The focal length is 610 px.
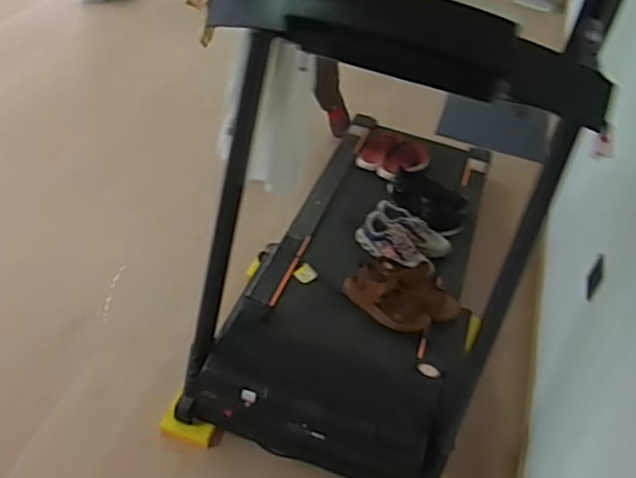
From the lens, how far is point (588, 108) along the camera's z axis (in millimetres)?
1186

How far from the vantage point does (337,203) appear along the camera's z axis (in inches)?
85.37

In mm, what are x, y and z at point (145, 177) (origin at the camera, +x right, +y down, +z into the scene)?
(-711, -256, 2492)

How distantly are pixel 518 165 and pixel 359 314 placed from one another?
40.22 inches

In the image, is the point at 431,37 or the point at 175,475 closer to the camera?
the point at 431,37

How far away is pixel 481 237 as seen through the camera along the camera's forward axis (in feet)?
8.199

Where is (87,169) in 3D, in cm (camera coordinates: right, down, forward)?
(-96.9, -29.4, 254.2)

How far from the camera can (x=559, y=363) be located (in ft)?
5.745

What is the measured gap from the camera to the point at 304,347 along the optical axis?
164.9 cm

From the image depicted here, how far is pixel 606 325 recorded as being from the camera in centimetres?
133.9

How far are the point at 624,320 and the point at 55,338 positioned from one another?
1.710 meters

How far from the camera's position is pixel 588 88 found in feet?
3.888

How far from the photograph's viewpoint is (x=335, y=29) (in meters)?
0.939

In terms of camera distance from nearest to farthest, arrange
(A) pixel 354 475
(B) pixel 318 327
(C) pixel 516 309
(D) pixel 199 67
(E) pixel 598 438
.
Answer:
(E) pixel 598 438
(A) pixel 354 475
(B) pixel 318 327
(C) pixel 516 309
(D) pixel 199 67

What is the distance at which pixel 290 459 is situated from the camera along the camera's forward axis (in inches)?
64.09

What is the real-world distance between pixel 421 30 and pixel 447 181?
64.08 inches

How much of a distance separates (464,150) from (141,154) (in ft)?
4.519

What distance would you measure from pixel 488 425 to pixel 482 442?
52 mm

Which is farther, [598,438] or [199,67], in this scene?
[199,67]

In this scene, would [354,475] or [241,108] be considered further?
[354,475]

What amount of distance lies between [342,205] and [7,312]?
46.38 inches

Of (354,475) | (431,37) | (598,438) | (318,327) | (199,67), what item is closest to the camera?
(431,37)

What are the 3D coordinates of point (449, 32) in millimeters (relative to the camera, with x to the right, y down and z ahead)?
(189, -296, 862)
